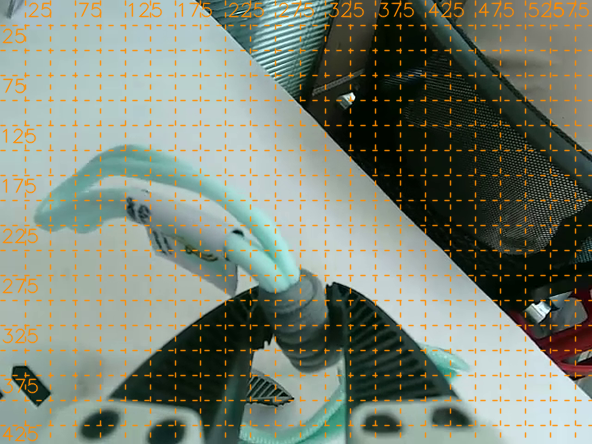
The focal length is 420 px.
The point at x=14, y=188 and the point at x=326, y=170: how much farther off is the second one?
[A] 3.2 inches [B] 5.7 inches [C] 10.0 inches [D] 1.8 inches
[B]
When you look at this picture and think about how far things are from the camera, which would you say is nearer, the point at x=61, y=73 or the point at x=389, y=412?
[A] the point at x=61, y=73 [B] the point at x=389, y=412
[B]
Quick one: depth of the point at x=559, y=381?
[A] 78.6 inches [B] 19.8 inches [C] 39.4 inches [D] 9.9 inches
[B]
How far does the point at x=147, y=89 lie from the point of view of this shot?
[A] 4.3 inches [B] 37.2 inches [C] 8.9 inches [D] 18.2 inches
[D]
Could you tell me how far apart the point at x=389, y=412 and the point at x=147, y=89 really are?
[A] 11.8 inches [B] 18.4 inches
[B]
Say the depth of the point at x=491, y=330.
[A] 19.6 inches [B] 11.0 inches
[A]
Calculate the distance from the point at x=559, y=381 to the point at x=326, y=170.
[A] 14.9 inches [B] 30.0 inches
[A]
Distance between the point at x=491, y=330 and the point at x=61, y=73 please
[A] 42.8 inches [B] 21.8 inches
[B]
